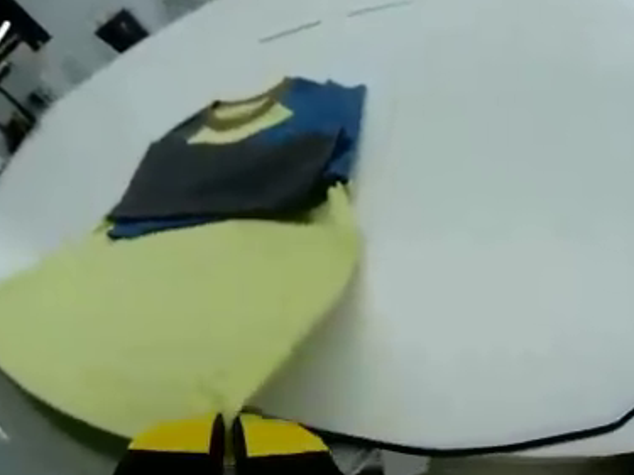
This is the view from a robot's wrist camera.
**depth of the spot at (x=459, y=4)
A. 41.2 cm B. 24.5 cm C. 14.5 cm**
A. 41.2 cm

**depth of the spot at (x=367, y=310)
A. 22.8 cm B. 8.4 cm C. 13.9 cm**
A. 22.8 cm

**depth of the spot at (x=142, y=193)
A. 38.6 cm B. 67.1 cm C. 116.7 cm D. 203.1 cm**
A. 38.6 cm

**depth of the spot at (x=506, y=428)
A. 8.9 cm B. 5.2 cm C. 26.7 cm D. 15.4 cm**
D. 15.4 cm

